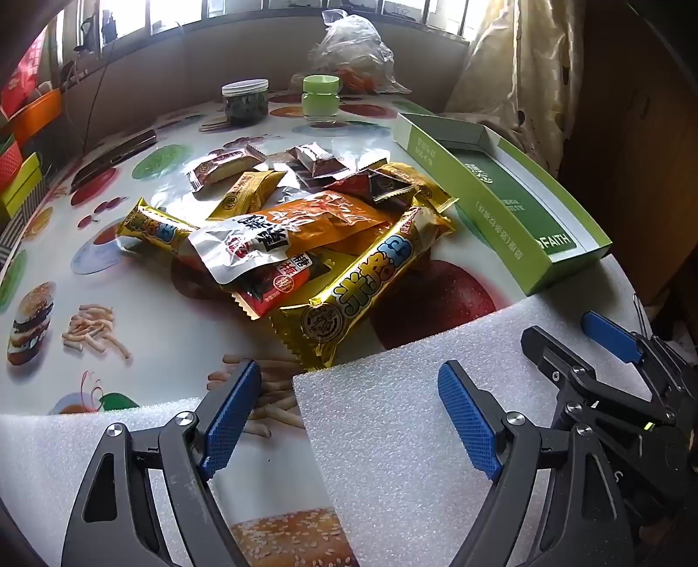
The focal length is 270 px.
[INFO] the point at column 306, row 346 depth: 0.121 meters
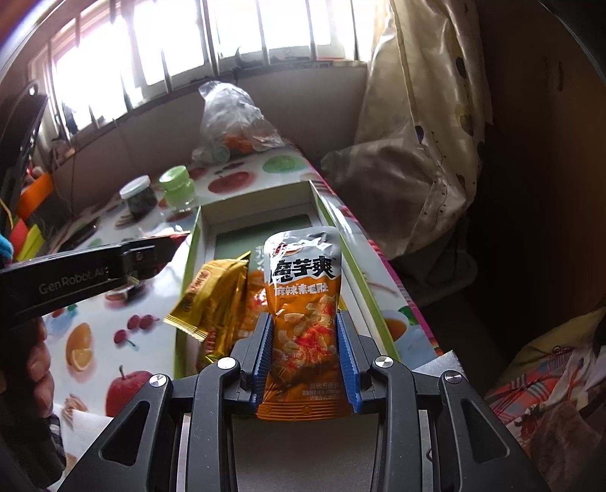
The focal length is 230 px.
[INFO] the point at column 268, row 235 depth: 0.271 meters
